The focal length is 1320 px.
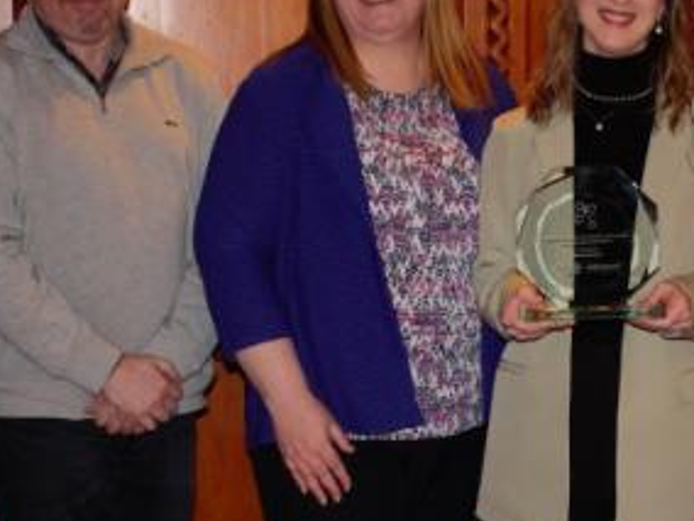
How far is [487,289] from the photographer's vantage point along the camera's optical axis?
1870mm

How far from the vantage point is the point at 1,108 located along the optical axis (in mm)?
2150

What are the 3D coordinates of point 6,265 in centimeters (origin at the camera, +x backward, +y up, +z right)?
(-211, -1, -51)

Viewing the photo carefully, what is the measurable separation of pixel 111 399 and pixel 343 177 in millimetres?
532

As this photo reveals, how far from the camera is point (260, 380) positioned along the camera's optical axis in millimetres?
1968

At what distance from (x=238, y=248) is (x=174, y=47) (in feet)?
1.70

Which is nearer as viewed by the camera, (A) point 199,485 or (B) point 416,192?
(B) point 416,192

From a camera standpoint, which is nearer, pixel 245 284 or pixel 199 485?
pixel 245 284

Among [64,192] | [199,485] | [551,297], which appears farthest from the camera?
[199,485]

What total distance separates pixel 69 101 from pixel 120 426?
522mm

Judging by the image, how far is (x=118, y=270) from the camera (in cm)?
217

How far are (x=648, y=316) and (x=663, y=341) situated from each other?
74 mm

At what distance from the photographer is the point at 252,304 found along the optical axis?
77.0 inches

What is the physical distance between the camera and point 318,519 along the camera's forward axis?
6.47ft

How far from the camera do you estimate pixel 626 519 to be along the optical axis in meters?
1.78

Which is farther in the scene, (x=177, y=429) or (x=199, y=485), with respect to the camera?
(x=199, y=485)

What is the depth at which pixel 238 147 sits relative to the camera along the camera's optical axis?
1.99m

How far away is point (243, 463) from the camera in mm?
2838

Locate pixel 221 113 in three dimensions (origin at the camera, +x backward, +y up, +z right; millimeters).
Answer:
(-2317, 253, -212)

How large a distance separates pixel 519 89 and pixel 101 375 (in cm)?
107

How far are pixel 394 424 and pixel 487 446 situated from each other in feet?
0.46

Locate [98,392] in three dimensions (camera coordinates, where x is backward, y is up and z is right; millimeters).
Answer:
(-2127, -204, -379)

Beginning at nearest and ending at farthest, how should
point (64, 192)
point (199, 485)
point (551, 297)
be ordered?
point (551, 297), point (64, 192), point (199, 485)
